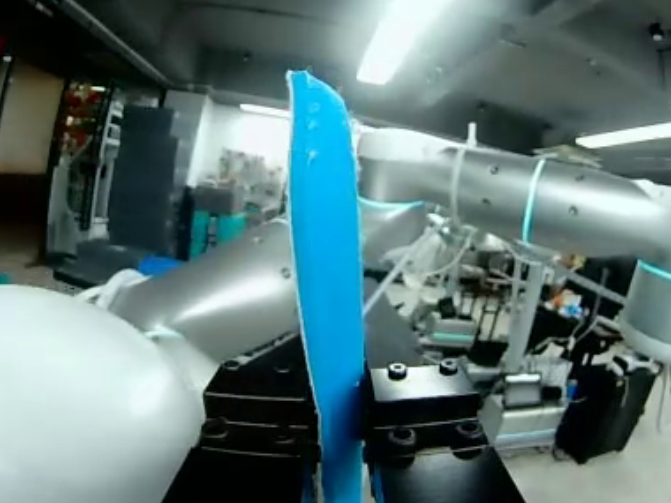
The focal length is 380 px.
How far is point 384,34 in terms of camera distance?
225.8cm

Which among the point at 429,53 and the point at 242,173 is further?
the point at 242,173

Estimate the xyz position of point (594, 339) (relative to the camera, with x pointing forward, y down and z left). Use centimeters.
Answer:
(174.4, 56.6, -147.6)

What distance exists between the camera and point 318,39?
3241mm

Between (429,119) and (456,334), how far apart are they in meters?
2.835

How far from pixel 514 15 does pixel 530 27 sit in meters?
0.152

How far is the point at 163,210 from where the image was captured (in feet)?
5.371

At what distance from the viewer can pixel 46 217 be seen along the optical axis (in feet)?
10.145

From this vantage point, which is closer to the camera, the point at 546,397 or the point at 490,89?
the point at 546,397

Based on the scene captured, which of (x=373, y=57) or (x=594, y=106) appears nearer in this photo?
(x=373, y=57)

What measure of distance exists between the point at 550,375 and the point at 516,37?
2.198 m

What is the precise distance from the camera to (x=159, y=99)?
4.241m

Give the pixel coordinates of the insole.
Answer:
(327, 348)

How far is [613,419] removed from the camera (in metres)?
1.383

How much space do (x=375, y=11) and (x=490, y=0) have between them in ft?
3.154

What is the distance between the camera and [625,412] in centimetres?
136.2

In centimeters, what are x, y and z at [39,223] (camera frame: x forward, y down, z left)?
(306.1, -17.1, 315.3)

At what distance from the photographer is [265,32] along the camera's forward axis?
3.281 m
